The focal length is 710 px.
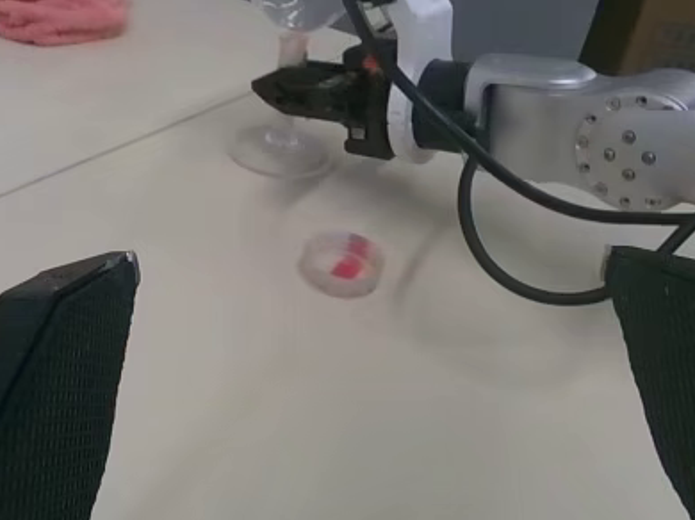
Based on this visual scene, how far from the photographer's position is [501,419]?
0.29 meters

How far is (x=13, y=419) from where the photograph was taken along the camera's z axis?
0.213ft

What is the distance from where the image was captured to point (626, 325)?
0.10m

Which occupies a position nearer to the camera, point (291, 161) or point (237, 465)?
point (237, 465)

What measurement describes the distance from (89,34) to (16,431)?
0.56 metres

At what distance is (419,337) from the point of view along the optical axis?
321mm

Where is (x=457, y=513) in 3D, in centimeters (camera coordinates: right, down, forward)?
(3.7, 8.7, 24.8)

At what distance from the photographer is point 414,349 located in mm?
314

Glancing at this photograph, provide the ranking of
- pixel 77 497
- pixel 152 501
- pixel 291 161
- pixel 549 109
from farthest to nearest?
pixel 291 161, pixel 549 109, pixel 152 501, pixel 77 497

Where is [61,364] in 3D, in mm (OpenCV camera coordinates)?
(-31, 11, 76)

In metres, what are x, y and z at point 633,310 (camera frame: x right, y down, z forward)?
(0.039, 0.007, 0.098)

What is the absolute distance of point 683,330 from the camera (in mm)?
85

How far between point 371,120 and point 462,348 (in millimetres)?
127

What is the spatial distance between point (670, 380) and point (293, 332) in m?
0.23

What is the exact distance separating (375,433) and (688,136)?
17.5 cm

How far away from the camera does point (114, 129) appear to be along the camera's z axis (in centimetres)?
43.6

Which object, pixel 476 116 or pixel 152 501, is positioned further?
pixel 476 116

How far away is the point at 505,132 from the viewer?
33.5cm

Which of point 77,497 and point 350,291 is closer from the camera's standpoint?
point 77,497

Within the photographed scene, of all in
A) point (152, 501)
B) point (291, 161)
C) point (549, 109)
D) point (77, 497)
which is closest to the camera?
point (77, 497)

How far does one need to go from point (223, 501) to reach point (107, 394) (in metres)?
0.15

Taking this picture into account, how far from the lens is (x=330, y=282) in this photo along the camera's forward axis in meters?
0.34
